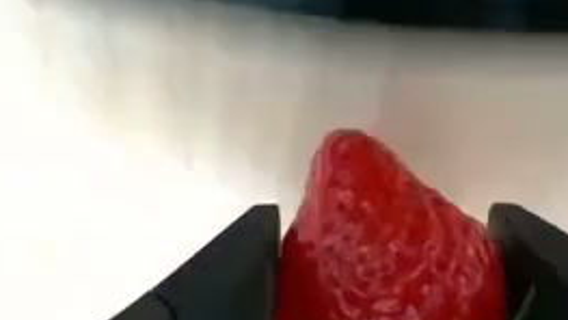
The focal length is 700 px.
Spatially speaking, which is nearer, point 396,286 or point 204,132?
point 396,286

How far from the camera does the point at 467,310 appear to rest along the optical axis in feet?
0.28

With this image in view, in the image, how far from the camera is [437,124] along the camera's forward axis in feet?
0.38

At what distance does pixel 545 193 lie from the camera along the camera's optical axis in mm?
117

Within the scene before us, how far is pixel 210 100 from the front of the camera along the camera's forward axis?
118mm

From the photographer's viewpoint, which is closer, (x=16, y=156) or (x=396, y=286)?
(x=396, y=286)

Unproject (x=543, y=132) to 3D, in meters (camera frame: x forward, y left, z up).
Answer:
(0.114, -0.043, 0.004)

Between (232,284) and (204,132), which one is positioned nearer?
(232,284)

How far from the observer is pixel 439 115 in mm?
115

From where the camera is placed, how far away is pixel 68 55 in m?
0.12

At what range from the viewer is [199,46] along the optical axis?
4.54 inches

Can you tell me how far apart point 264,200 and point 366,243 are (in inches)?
1.43

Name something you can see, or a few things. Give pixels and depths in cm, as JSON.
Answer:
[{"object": "strawberry", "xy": [385, 262], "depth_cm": 8.8}]

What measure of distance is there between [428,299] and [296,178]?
0.132 ft

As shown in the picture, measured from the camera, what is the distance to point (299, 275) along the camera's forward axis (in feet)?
0.31

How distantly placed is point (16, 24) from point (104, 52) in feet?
0.05

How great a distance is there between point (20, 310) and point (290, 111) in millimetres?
65

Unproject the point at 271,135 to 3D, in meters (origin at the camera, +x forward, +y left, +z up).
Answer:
(0.119, 0.002, 0.004)
